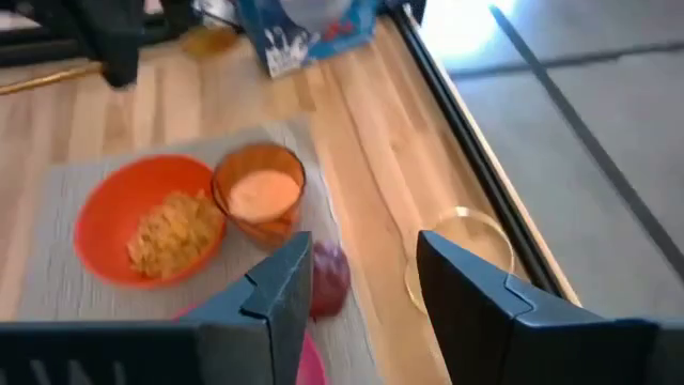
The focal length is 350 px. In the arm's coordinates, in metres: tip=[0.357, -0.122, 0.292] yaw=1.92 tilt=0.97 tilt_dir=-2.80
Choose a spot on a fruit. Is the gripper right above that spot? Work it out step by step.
Fruit: pixel (328, 272)
Spot straight below the gripper: (341, 378)
Offset right in the picture ≈ -0.014 m
Offset up in the picture ≈ 0.088 m
Picture right, in the arm's axes = (cos(yaw), sin(yaw)) = (cos(1.92), sin(1.92)) = (-0.342, 0.940)
Picture up, in the arm's axes = (-sin(yaw), cos(yaw)) = (-0.940, -0.342)
Move = offset right × picture right + offset up × picture up = -0.014 × (-0.342, 0.940) + 0.088 × (-0.940, -0.342) = (-0.078, -0.043) m
Goal = tip + move = (0.357, -0.122) + (-0.078, -0.043) = (0.279, -0.165) m
Distance to move = √((-0.078)² + (-0.043)²) = 0.089 m
Lined up (within 0.02 m)? 0.089 ≥ 0.02, so no
